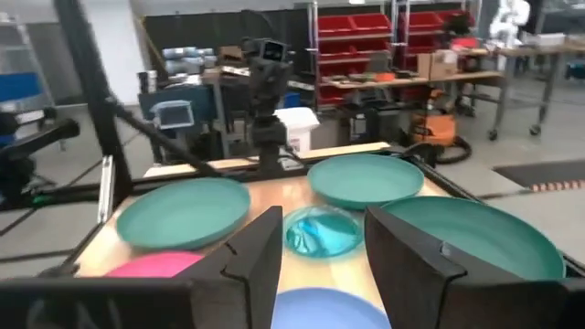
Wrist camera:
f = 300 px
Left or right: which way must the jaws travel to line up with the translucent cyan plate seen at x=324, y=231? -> right
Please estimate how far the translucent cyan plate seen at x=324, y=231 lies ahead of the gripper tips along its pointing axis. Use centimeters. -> 35.1 cm
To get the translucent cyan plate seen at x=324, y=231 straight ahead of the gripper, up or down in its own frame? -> down
